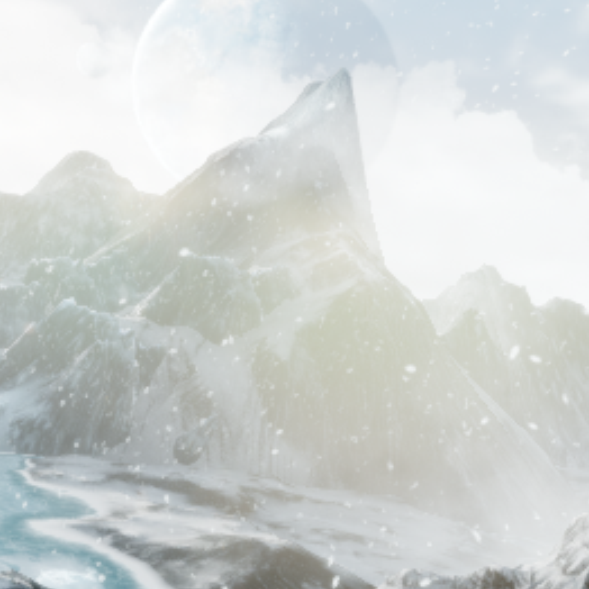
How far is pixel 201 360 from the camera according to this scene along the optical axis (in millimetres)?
34095

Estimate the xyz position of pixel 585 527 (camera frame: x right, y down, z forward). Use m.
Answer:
(5.05, 4.04, 13.76)

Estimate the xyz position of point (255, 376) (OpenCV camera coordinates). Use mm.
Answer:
(-2006, 3700, 33917)

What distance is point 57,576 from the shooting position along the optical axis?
13151 millimetres

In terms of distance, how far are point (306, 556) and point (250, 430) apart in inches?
631

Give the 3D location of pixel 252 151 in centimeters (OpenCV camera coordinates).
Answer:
(-376, -1214, 5976)

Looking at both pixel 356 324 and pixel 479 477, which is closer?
pixel 479 477

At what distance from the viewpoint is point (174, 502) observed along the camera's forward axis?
827 inches

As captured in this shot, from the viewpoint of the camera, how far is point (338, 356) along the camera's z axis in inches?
1387

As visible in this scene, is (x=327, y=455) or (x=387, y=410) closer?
(x=327, y=455)

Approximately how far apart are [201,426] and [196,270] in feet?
34.3

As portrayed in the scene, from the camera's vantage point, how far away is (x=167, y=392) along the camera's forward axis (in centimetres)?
3207

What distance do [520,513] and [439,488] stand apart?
13.8 ft

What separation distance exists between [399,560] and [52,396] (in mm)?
14899

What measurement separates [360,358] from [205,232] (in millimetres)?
22317

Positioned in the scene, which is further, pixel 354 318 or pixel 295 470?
pixel 354 318

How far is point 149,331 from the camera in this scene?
116 feet

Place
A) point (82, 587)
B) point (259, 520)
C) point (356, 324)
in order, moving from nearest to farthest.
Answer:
point (82, 587) → point (259, 520) → point (356, 324)

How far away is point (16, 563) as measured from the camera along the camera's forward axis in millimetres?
13341

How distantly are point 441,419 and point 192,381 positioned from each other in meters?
11.8

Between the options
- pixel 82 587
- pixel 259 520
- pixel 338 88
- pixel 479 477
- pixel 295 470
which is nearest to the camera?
pixel 82 587

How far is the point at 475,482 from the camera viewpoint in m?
32.8

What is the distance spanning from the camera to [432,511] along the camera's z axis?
30.9 meters
